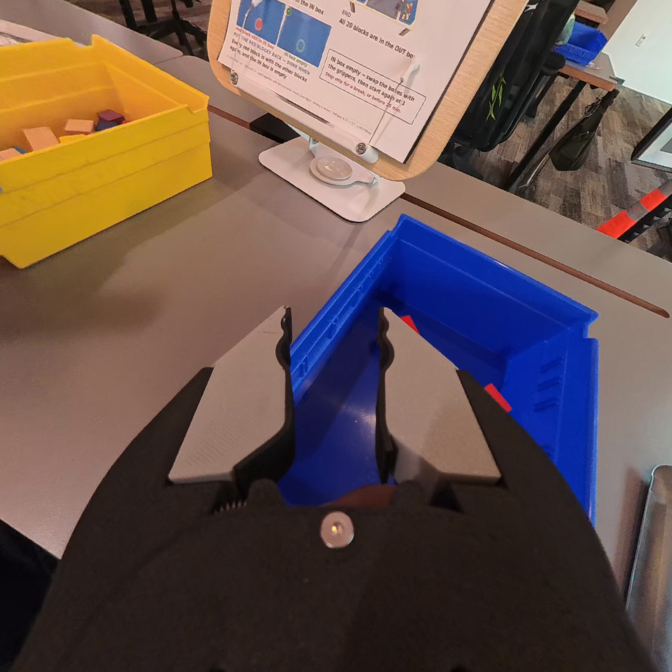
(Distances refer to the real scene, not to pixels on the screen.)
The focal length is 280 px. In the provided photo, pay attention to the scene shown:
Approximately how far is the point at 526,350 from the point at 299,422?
10.58 inches

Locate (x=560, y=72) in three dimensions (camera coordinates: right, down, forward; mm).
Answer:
(1196, -1405, 1502)

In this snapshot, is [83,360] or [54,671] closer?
[54,671]

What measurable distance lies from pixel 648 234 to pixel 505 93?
6.157 ft

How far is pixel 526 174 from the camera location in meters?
1.91

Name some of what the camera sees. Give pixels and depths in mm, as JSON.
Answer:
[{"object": "blue box", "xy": [473, 291], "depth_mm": 312}]

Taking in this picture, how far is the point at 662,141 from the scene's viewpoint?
20.50 inches

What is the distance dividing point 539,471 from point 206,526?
0.07 metres

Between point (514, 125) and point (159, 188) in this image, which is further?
point (514, 125)

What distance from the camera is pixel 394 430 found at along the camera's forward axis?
72 mm

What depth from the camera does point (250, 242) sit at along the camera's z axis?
379 mm

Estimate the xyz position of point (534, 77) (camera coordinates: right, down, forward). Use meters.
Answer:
(0.917, -1.194, 1.302)

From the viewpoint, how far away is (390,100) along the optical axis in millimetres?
305

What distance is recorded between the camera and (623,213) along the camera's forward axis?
4.533 ft

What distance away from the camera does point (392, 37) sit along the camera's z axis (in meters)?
0.29

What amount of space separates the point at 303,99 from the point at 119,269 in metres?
0.29

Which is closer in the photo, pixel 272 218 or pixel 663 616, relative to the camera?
pixel 663 616

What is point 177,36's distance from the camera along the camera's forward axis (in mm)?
2283
